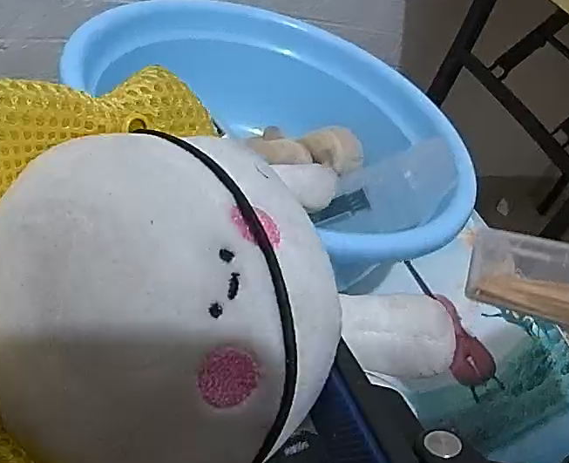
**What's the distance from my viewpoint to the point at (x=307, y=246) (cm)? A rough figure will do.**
Around 10 centimetres.

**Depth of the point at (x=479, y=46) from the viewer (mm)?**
Around 1056 millimetres.

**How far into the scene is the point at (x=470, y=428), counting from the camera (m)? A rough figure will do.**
Around 0.30 metres.

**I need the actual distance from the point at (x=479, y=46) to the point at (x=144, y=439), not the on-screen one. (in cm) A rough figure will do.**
Around 116 centimetres.

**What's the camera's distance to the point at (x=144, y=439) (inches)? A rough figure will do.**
Around 3 inches.

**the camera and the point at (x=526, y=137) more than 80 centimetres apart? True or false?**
True.

